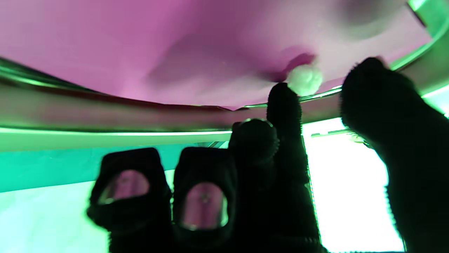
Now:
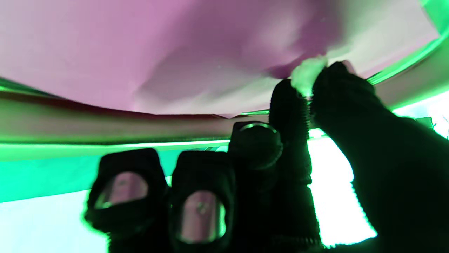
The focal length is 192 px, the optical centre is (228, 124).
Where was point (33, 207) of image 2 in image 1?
[47, 195]
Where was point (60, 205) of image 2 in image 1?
[72, 193]
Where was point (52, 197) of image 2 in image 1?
[65, 186]
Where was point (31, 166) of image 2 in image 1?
[46, 156]
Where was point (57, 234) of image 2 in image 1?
[70, 221]
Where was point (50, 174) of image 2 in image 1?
[63, 164]
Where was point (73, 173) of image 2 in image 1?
[84, 164]
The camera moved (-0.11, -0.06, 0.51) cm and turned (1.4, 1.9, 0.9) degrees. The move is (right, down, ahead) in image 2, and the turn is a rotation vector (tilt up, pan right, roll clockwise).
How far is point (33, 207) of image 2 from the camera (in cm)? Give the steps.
Same point in image 1: (47, 195)
Lens distortion: too large to triangulate
Depth ≈ 33.4 cm
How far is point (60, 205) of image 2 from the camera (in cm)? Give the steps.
Same point in image 1: (72, 193)
Lens distortion: small
Corrected for the turn = (72, 193) rotated by (-1.4, -1.9, -0.9) degrees = (61, 203)
Disparity in y = 203 − 205 = -2 px, too small to triangulate
Depth ≈ 36.3 cm
